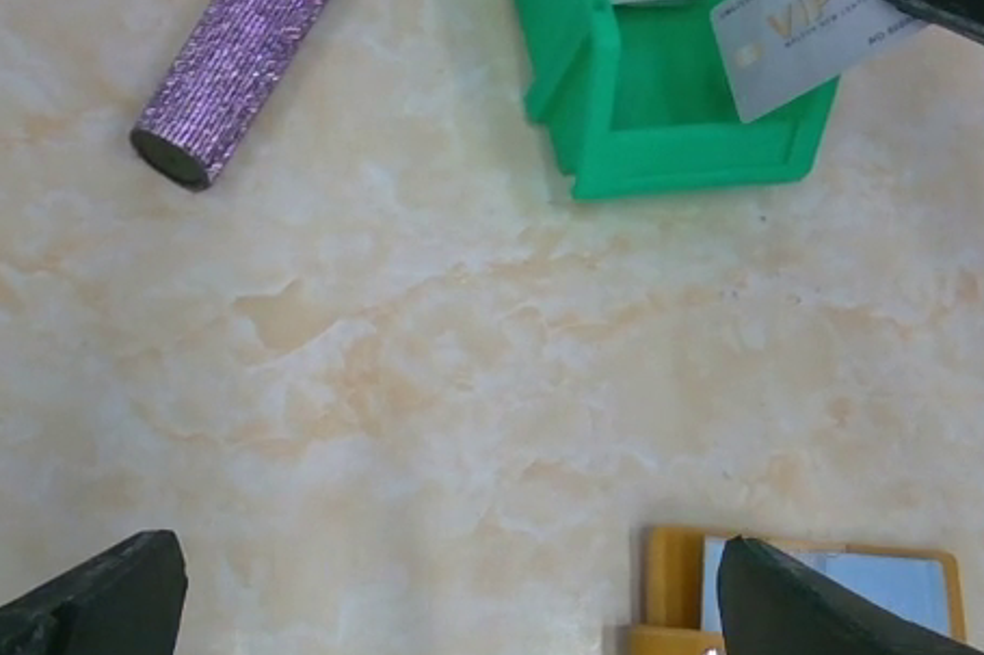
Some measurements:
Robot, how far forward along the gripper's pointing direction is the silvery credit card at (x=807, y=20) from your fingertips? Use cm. 28.2 cm.
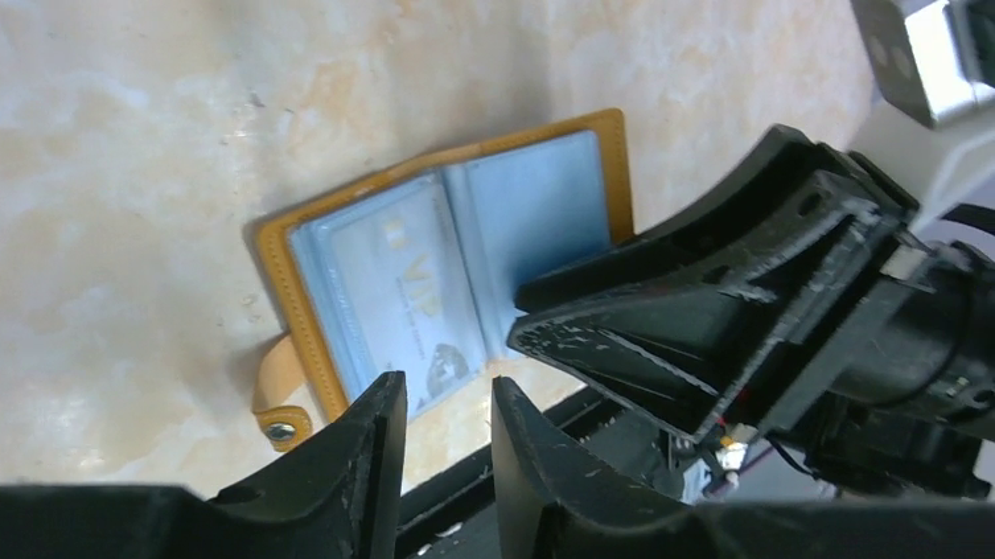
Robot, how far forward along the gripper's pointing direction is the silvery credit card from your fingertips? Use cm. 8.0 cm.
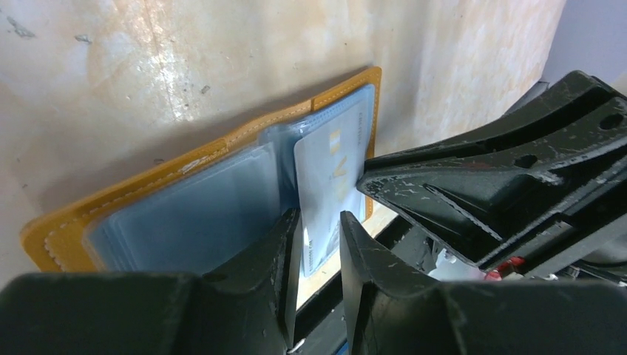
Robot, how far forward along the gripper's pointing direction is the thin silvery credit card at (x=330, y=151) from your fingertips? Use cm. 2.3 cm.
